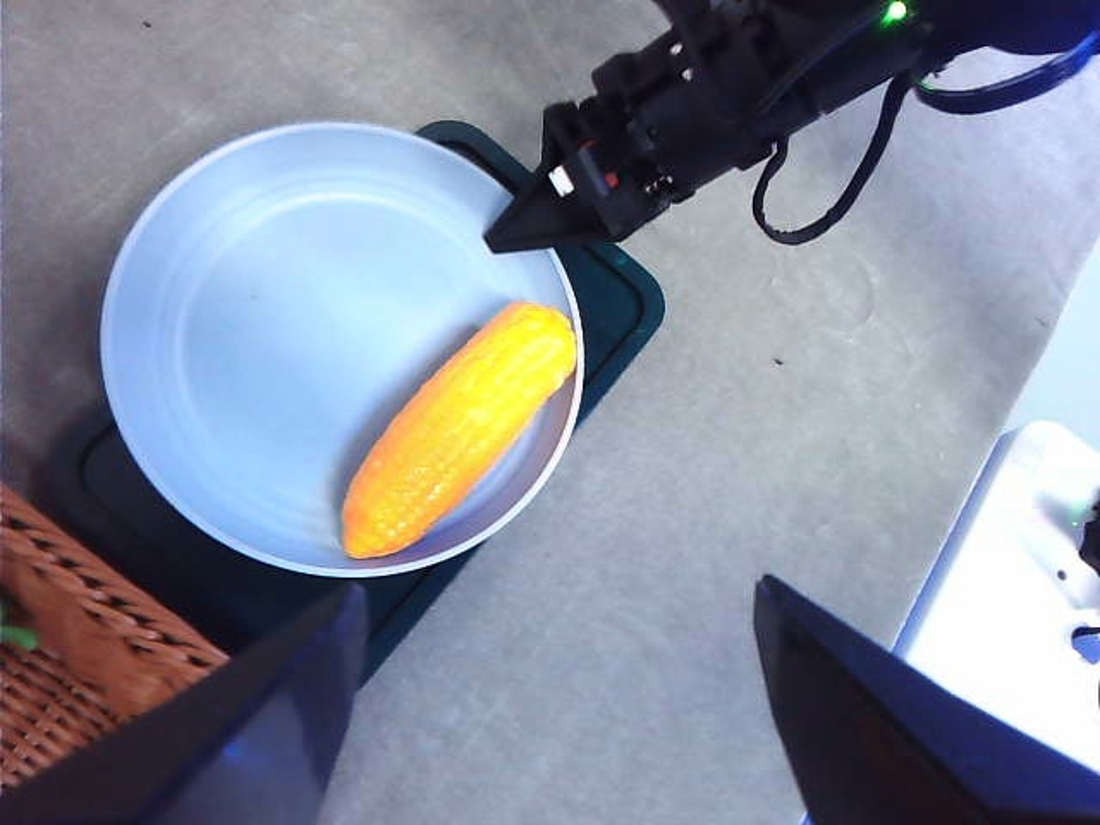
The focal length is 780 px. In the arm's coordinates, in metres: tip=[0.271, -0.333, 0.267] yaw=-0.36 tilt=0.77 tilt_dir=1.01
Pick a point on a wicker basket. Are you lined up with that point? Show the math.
Wicker basket: pixel (116, 653)
Going straight down, the gripper lands at: (464, 688)
Error right in the picture ≈ -0.130 m
Error up in the picture ≈ 0.009 m
Picture right, in the arm's axes = (cos(yaw), sin(yaw)) = (cos(-0.36), sin(-0.36)) = (0.936, -0.352)
Picture up, in the arm's axes = (-sin(yaw), cos(yaw)) = (0.352, 0.936)
Move = error right × picture right + error up × picture up = -0.130 × (0.936, -0.352) + 0.009 × (0.352, 0.936) = (-0.119, 0.054) m
New position = tip + move = (0.271, -0.333) + (-0.119, 0.054) = (0.152, -0.279) m
Distance to move = √((-0.119)² + 0.054²) = 0.131 m
Lined up (within 0.02 m)? 0.131 ≥ 0.02, so no
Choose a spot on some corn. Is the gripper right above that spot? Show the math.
Corn: pixel (468, 413)
Going straight down, the gripper lands at: (464, 688)
Error right in the picture ≈ -0.008 m
Error up in the picture ≈ 0.108 m
Picture right, in the arm's axes = (cos(yaw), sin(yaw)) = (cos(-0.36), sin(-0.36)) = (0.936, -0.352)
Picture up, in the arm's axes = (-sin(yaw), cos(yaw)) = (0.352, 0.936)
Move = error right × picture right + error up × picture up = -0.008 × (0.936, -0.352) + 0.108 × (0.352, 0.936) = (0.031, 0.104) m
New position = tip + move = (0.271, -0.333) + (0.031, 0.104) = (0.302, -0.229) m
Distance to move = √(0.031² + 0.104²) = 0.109 m
Lined up (within 0.02 m)? 0.109 ≥ 0.02, so no
